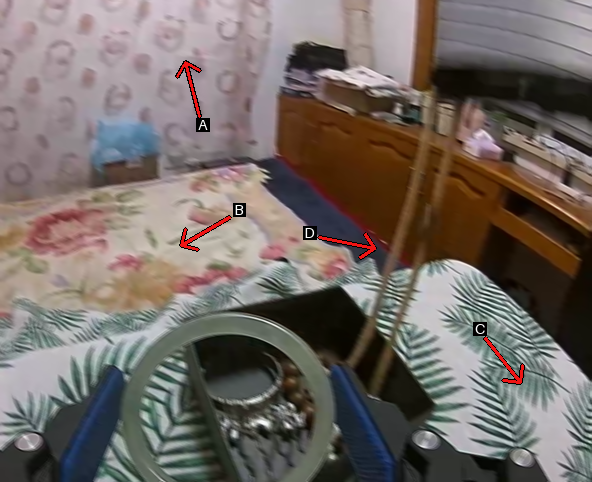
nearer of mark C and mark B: mark C
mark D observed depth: 103.1 centimetres
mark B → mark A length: 135.4 centimetres
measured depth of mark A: 177.6 centimetres
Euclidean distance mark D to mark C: 75.2 centimetres
